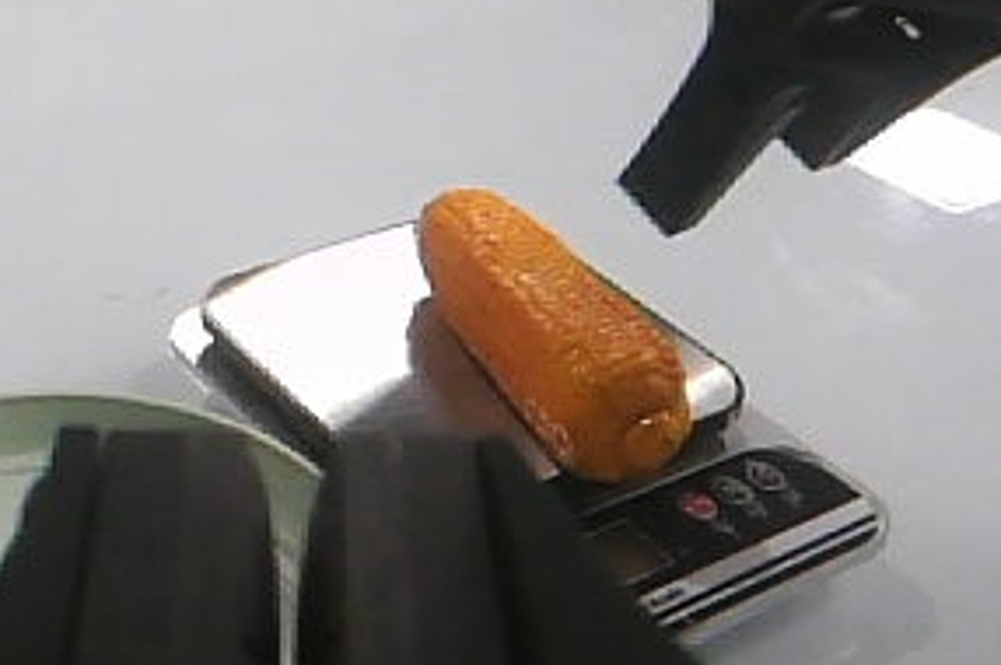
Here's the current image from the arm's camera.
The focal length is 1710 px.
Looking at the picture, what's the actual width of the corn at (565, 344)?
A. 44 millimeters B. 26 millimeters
A. 44 millimeters
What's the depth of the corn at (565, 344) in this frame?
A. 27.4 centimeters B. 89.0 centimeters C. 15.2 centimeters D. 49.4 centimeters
D. 49.4 centimeters
